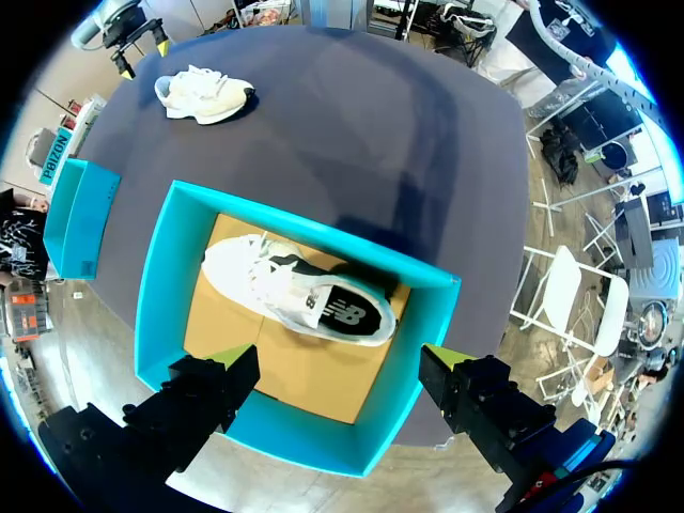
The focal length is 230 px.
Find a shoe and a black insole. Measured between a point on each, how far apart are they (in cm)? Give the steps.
Shoe: at (262, 273), depth ≈ 27.1 cm
Black insole: at (350, 314), depth ≈ 30.5 cm
Offset across the image ≈ 12.5 cm
Depth offset = 30.5 - 27.1 = 3.4 cm
Distance = √(offset across the image² + depth offset²) = √(12.5² + 3.4²) = 13.0 cm
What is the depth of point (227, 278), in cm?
28.0
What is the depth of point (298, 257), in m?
0.309
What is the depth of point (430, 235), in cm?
36.5
